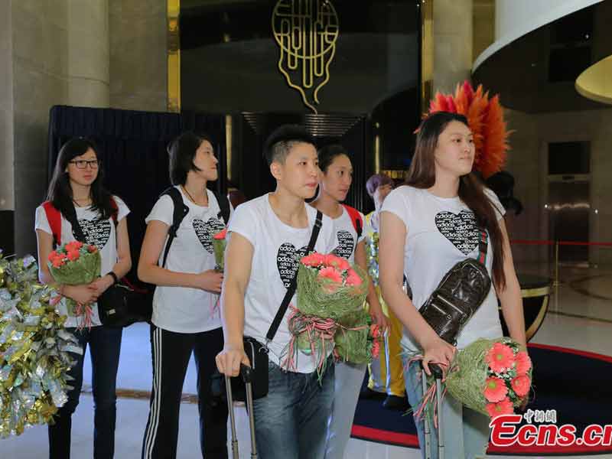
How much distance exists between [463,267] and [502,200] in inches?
99.9

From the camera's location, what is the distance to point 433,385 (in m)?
2.41

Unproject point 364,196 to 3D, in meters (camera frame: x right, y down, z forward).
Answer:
(0.86, -0.48, 10.03)

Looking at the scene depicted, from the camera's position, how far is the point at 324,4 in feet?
35.1

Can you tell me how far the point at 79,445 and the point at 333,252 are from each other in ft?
8.42

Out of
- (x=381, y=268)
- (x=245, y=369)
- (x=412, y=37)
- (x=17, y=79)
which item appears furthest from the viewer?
(x=412, y=37)

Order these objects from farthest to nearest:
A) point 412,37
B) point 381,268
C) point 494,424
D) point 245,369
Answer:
point 412,37, point 494,424, point 381,268, point 245,369

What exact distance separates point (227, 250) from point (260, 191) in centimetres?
789

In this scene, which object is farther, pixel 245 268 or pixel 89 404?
pixel 89 404

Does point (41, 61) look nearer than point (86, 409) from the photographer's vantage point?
No

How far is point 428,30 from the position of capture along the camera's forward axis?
424 inches

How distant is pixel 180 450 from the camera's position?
4.12 metres

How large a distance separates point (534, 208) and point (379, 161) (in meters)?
9.47

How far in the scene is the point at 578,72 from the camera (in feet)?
38.5

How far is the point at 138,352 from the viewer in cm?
719

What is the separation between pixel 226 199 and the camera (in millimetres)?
3490

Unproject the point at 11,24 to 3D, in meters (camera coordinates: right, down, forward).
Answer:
(-3.30, -2.30, 7.59)

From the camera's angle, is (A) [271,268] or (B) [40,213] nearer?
(A) [271,268]

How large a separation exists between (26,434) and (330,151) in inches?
107

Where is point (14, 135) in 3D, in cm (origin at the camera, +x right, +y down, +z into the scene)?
(-333, -107, 775)

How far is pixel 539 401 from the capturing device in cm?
519

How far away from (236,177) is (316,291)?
8.10m

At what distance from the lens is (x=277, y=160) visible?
2536 mm
